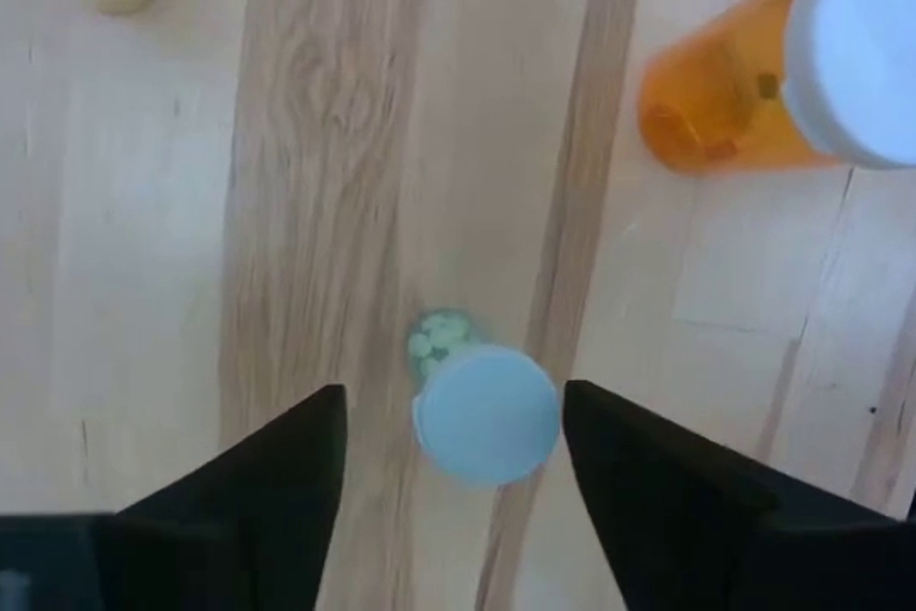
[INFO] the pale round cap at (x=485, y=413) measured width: 2.4 centimetres.
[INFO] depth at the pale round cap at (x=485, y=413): 9.4 centimetres.
